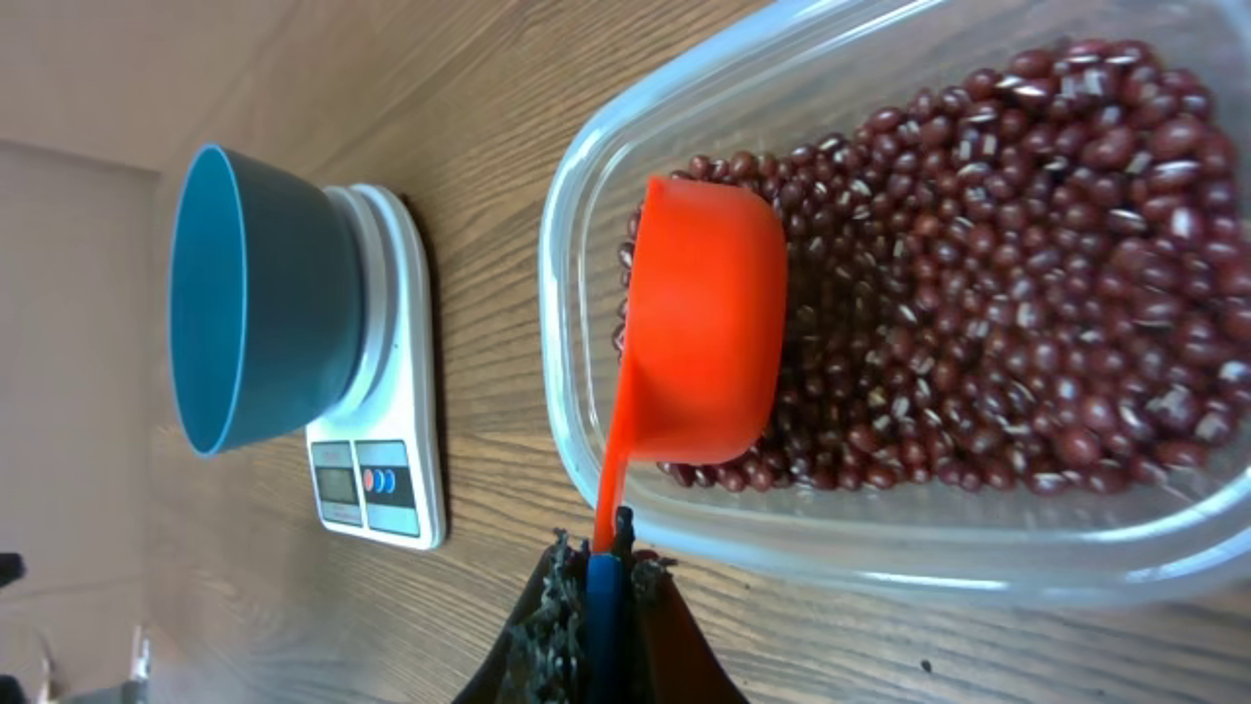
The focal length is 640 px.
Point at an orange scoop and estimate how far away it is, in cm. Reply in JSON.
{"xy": [700, 354], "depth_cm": 11.8}
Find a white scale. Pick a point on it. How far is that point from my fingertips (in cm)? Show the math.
Where the fingertips would meet: pixel (618, 581), depth ≈ 9.5 cm
White scale: pixel (372, 439), depth ≈ 37.6 cm
Forward = object depth - fingertip depth = 37.6 - 9.5 = 28.1 cm
Right of the fingertips ≈ -14.7 cm
Down from the fingertips ≈ 1.9 cm
Total distance = √(forward² + right² + down²) = √(28.1² + (-14.7)² + 1.9²) = 31.8 cm
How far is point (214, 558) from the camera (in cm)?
69.6
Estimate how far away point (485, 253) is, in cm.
33.6
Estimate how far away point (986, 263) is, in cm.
14.8
